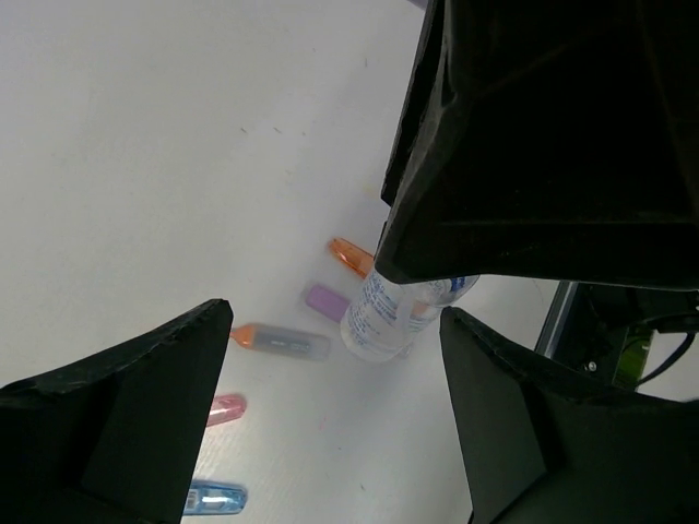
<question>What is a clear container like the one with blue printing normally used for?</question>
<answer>Holding a liquid or similar product</answer>
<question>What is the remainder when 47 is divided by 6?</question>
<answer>5</answer>
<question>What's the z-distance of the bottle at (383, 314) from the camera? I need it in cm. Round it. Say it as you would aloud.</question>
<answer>seventeen centimetres</answer>
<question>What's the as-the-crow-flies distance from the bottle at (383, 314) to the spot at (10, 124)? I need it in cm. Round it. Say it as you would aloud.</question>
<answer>forty-six centimetres</answer>
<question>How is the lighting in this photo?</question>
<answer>The light is rather dim, and the black gripper parts look very dark against the pale surface.</answer>
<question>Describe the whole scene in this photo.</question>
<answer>A camera looks at a pale surface with large black gripper parts filling the bottom corners and the upper right. Several small colourful items lie on the surface, along with a clear container with blue printing on it. Some dark equipment and a cable are visible at the right edge.</answer>
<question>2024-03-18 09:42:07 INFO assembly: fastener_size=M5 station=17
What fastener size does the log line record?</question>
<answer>M5</answer>
